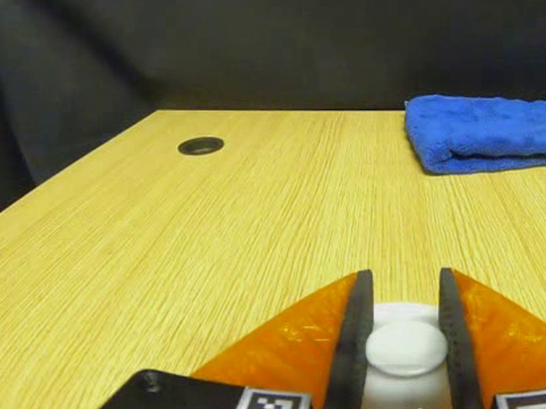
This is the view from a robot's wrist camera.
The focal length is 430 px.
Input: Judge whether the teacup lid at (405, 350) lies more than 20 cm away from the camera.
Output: no
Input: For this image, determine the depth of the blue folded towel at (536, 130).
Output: 35.3 cm
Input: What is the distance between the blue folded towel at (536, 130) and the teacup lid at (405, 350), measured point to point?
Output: 35.3 cm
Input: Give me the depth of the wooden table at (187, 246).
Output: 32.5 cm
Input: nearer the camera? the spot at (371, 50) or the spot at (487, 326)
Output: the spot at (487, 326)
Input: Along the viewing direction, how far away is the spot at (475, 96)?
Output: 49.5 cm
